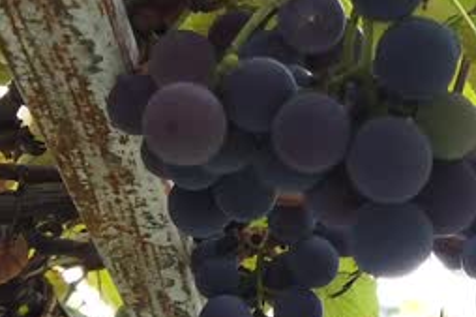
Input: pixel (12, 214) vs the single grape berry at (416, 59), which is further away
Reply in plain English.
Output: Of pixel (12, 214) and the single grape berry at (416, 59), the one sitting further away is pixel (12, 214).
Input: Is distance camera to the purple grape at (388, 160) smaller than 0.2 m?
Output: no
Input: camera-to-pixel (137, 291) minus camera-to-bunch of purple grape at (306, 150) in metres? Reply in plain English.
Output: The offset in depth of pixel (137, 291) relative to the bunch of purple grape at (306, 150) is 0.105 m.
